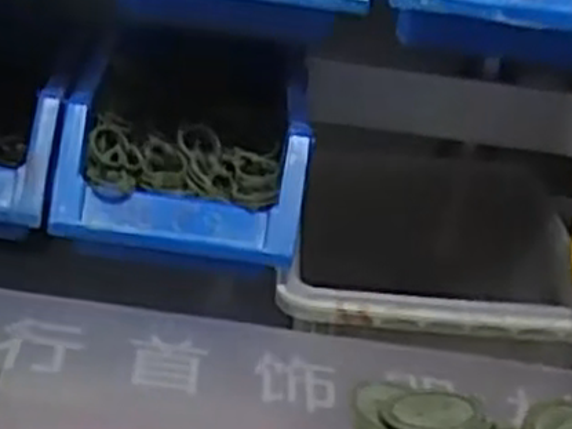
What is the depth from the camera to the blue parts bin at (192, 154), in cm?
52.6
